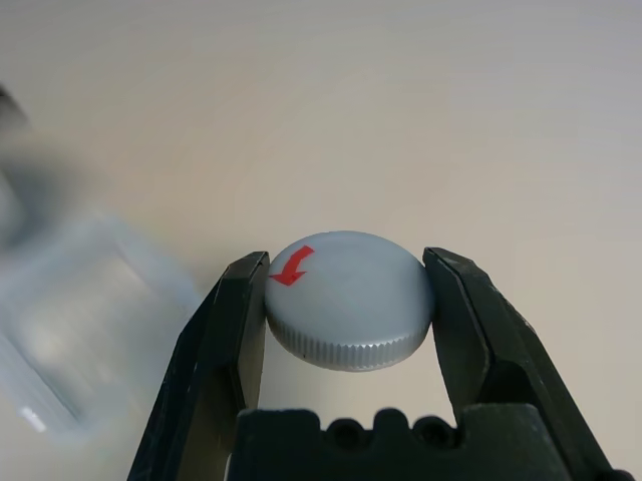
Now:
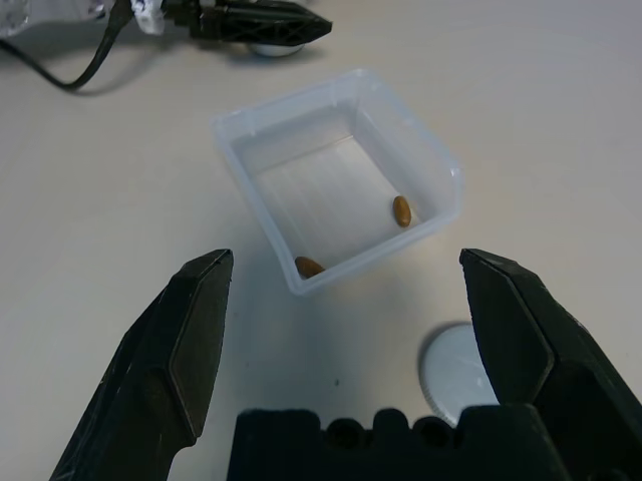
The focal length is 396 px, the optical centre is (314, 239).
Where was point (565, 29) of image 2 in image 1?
[306, 115]
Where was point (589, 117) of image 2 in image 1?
[334, 188]
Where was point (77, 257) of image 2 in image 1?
out of view
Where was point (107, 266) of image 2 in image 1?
out of view
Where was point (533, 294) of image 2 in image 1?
on the gripper
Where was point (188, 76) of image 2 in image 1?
out of view
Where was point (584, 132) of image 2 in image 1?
[332, 202]
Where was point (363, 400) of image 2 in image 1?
out of view
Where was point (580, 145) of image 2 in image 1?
[331, 214]
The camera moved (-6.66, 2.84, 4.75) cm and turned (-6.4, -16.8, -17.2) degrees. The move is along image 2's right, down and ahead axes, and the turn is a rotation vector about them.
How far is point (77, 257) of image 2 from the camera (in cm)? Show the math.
Match in image 1: out of view, so can't triangulate
Depth ≈ 23.7 cm
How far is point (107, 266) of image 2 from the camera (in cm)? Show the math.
Match in image 1: out of view, so can't triangulate
Depth ≈ 23.4 cm
